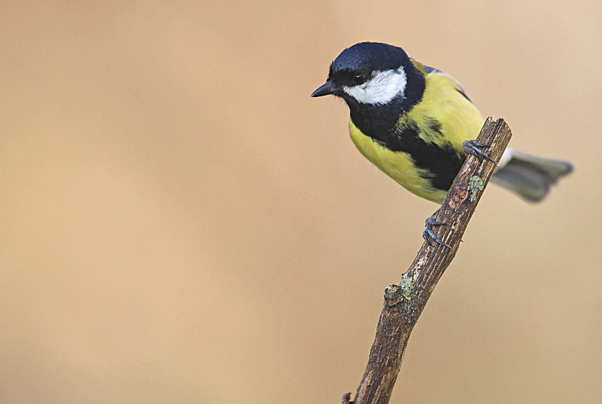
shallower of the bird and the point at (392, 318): the point at (392, 318)
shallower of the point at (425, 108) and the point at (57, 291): the point at (425, 108)
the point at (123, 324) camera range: 48cm
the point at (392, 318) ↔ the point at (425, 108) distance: 10cm
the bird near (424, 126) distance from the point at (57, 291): 25cm
